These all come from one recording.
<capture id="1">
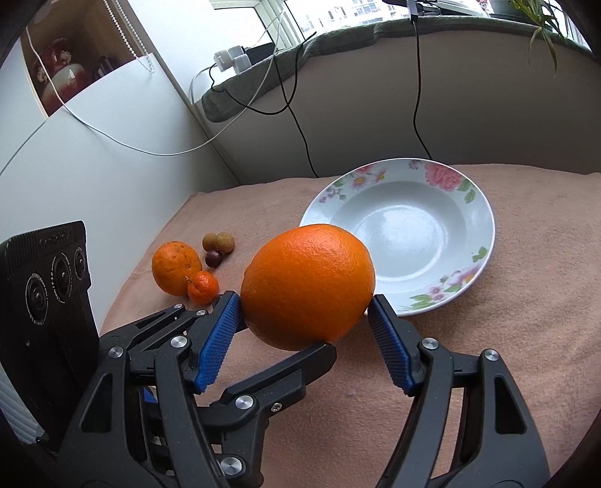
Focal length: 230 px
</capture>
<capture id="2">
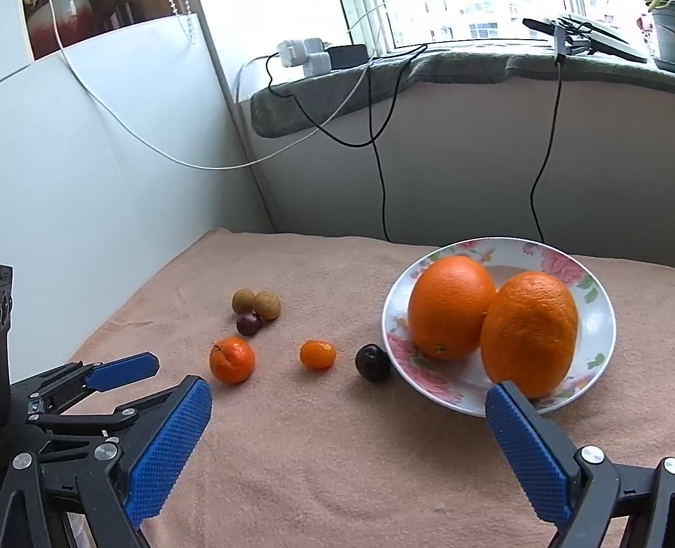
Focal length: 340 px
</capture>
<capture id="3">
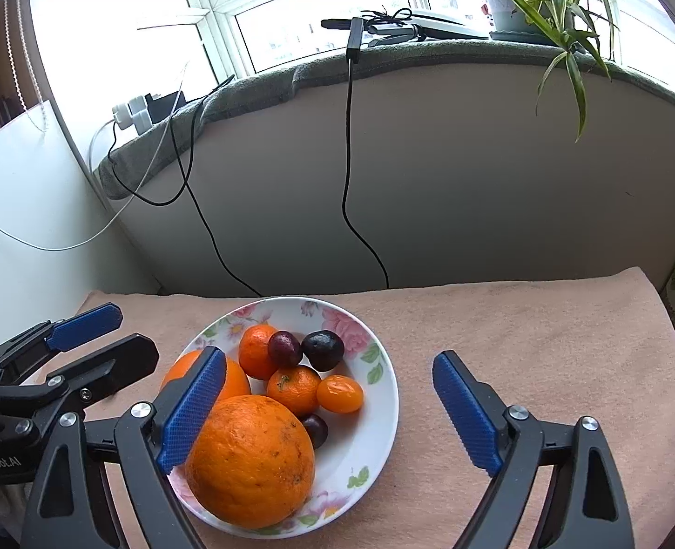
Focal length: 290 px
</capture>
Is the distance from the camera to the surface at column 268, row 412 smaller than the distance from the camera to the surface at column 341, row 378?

Yes.

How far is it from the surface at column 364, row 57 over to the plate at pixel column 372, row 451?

320 mm.

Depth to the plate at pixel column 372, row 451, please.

132 mm.

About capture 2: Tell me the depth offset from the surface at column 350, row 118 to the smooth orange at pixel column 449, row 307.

-257 mm.

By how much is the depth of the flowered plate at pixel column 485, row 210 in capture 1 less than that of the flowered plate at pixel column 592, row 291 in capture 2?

63 mm.

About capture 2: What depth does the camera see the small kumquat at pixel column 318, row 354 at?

257 mm.

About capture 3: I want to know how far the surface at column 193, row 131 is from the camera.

292 mm.

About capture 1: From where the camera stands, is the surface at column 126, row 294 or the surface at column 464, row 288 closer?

The surface at column 464, row 288.

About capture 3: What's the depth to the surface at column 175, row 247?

462 mm.

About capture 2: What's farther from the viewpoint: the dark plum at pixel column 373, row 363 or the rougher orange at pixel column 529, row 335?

The dark plum.

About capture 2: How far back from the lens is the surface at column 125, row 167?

399 mm.

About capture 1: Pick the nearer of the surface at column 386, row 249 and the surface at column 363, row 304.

The surface at column 363, row 304.

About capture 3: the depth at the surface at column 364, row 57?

222 mm.

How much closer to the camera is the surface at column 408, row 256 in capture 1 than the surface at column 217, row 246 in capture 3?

249 mm.

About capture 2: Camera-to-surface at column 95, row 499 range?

46 mm.

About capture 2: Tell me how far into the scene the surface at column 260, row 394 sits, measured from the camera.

258 mm.

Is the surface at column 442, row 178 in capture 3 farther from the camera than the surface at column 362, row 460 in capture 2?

Yes.

